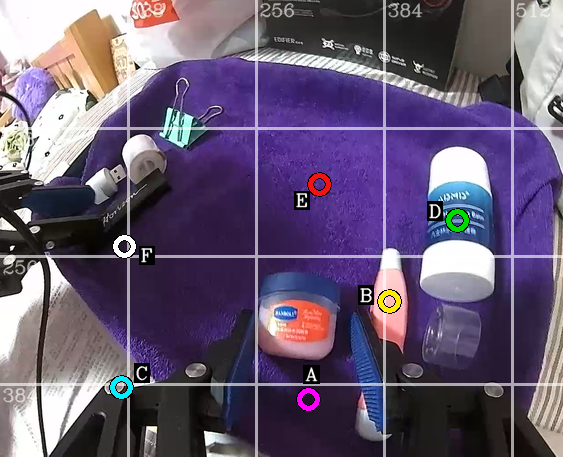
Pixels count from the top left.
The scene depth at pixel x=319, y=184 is 16.6 cm.
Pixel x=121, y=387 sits 6.4 cm from the camera.
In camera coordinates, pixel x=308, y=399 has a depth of 10.6 cm.
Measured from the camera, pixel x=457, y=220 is 10.4 cm away.
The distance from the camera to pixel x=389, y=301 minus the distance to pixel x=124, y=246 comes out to -5.5 cm.
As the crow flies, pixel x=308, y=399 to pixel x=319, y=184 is 11.9 cm.
